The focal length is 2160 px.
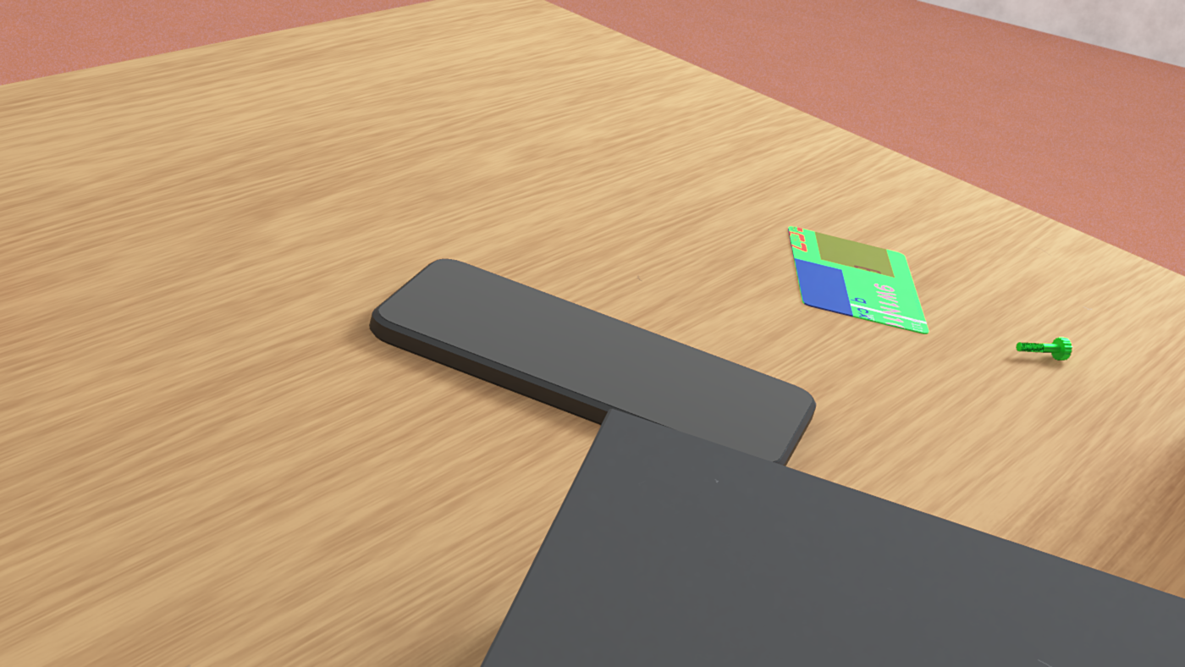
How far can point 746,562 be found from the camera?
542mm

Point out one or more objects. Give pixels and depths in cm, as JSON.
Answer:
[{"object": "bolt", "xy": [1055, 348], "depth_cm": 89.1}]

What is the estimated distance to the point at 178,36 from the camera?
294.8cm

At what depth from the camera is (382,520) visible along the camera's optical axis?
641mm

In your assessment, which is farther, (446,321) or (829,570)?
(446,321)

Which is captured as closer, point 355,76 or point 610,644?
point 610,644

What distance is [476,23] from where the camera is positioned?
111.0 centimetres

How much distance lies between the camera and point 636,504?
1.820 feet

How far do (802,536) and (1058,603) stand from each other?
0.07 metres

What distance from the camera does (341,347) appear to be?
0.74 metres

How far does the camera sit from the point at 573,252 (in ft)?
2.84

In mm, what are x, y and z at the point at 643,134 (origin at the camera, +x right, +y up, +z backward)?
(24, 94, -1020)

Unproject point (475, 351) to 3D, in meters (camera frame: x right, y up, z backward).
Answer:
(-0.040, -0.006, -0.741)

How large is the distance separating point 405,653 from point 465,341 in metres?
0.18

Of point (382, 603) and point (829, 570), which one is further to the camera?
point (382, 603)

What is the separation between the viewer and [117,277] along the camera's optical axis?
2.431 ft

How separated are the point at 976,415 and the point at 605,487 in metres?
0.30
